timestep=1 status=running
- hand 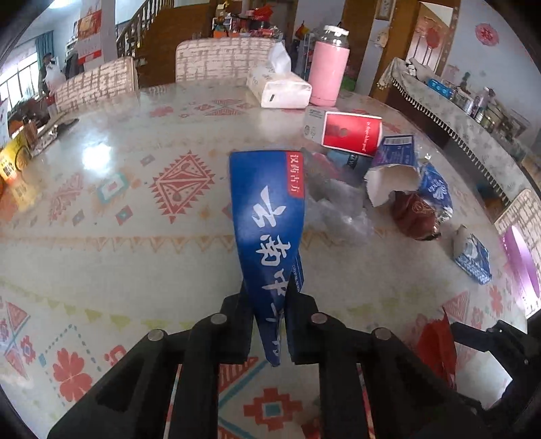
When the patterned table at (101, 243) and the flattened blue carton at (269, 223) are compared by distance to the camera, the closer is the flattened blue carton.
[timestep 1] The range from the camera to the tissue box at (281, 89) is 31.1 cm.
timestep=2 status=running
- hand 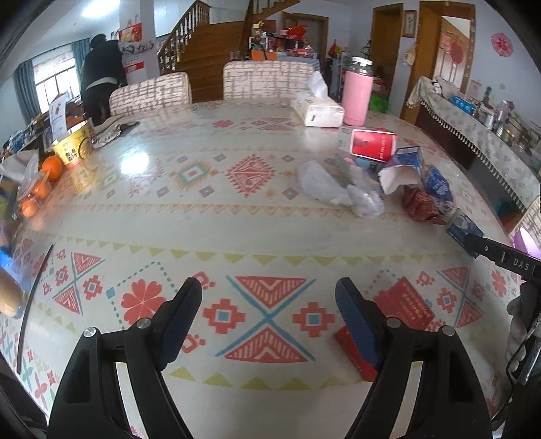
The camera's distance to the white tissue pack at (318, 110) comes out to 40.3 cm.
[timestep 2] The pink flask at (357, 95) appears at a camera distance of 39.4 cm.
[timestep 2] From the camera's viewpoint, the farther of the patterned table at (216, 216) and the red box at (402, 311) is the patterned table.
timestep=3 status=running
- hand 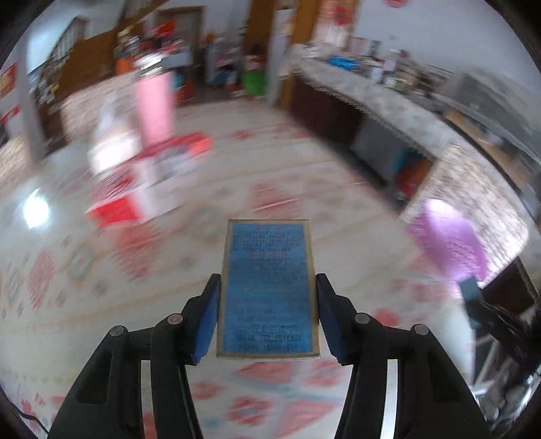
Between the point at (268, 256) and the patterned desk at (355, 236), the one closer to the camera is the point at (268, 256).
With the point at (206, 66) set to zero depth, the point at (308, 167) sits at -257.7 cm.
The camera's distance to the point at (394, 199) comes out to 119.6 cm.
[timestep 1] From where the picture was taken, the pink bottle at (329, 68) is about 30.5 cm away.
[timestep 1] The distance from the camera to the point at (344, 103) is 43.1 cm.
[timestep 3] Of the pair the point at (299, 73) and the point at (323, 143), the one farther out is the point at (299, 73).
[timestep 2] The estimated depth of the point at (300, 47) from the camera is 217.0 cm.
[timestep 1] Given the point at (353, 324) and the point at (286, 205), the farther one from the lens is the point at (353, 324).
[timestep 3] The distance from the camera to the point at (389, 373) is 15.1 cm.
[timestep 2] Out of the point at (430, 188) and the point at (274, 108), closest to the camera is the point at (430, 188).
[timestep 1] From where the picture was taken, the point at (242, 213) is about 8.5 cm away.
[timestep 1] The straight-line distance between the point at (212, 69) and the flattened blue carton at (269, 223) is 86.5 cm.
